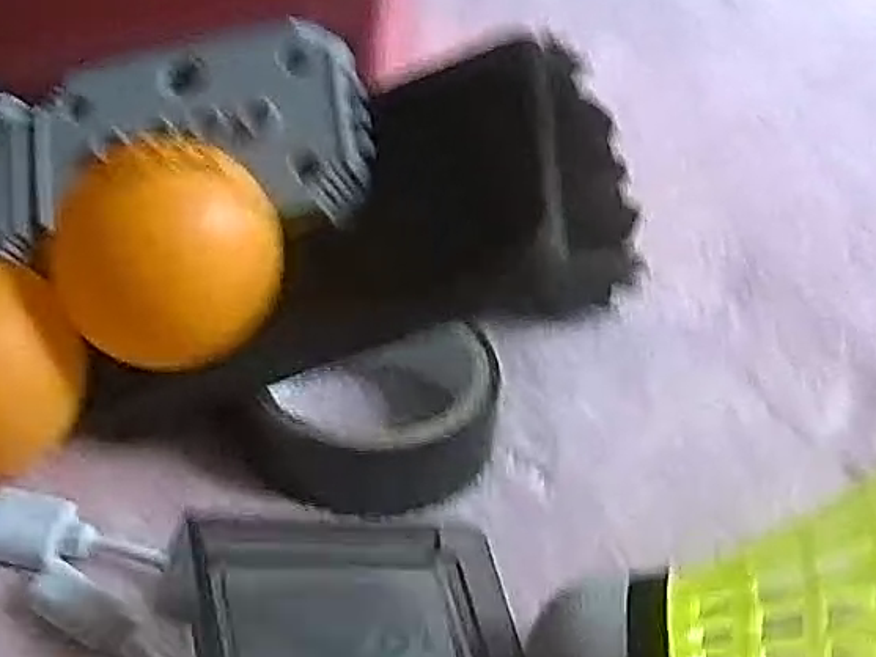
> Scanning the photo from the right edge inward, does the ball seen at <165, 249> show up later than the tape roll seen at <393, 426>?
yes
> Which direction, right or left as seen by the camera, moves the tape roll seen at <393, 426> horizontally farther from the ball seen at <165, 249>?
right
